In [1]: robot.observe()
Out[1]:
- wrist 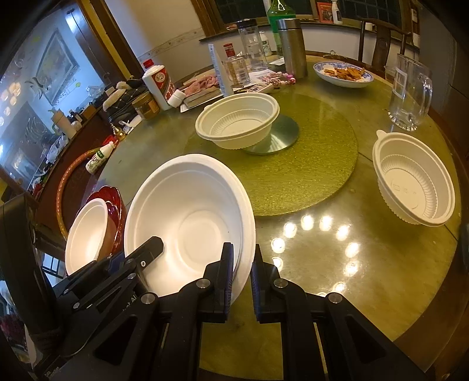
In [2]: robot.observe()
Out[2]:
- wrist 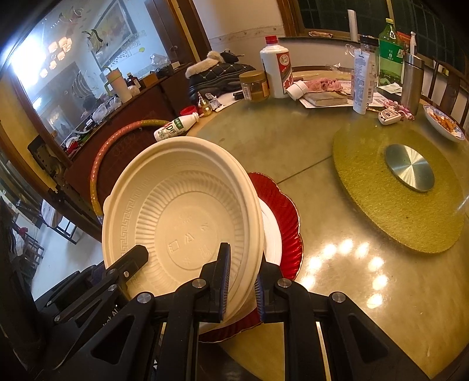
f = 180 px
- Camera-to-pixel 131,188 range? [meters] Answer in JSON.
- {"estimate_m": 0.158}
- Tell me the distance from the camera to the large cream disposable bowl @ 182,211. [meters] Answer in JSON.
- {"estimate_m": 0.176}
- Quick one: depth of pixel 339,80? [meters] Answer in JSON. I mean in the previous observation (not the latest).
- {"estimate_m": 0.325}
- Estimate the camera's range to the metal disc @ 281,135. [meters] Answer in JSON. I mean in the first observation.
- {"estimate_m": 0.301}
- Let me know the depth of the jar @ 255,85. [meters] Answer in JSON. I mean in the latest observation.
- {"estimate_m": 0.409}
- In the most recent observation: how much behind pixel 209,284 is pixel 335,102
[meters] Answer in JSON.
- {"estimate_m": 0.282}
